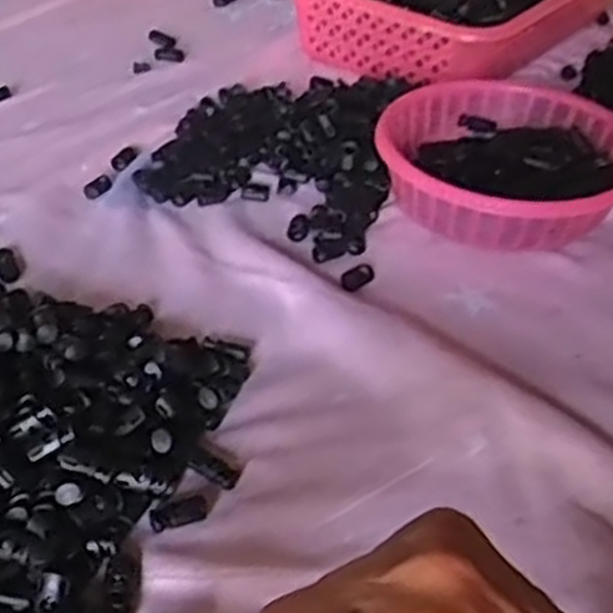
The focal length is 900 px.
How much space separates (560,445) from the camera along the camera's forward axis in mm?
470

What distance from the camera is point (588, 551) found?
43.2 cm

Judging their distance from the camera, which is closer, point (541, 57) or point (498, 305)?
point (498, 305)

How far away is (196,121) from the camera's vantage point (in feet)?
2.265

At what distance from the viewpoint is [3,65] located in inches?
29.84

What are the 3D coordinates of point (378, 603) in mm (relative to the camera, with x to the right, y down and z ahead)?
(18, 75, 226)

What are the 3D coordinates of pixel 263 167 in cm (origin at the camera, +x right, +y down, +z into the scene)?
(-3.3, -9.9, 66.9)

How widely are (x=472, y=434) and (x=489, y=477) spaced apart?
0.083ft

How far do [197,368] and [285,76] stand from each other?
1.237 ft

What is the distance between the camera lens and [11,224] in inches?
23.39

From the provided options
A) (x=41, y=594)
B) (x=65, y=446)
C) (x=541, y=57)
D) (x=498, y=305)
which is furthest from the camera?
(x=541, y=57)

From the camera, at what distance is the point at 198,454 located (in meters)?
0.450

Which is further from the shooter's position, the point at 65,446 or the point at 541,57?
the point at 541,57

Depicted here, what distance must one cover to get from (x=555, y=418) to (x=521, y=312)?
10.8 cm

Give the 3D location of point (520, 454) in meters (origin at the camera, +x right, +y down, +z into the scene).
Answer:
(0.105, 0.075, 0.471)

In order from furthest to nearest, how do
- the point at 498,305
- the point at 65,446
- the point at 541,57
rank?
the point at 541,57
the point at 498,305
the point at 65,446

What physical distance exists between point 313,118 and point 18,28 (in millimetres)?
311

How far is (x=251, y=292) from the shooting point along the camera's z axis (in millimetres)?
549

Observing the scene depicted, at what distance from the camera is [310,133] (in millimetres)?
680

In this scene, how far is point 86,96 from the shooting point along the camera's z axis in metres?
0.733

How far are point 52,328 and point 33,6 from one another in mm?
505

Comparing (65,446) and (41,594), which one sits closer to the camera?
(41,594)

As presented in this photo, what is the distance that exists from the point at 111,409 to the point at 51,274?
0.151m
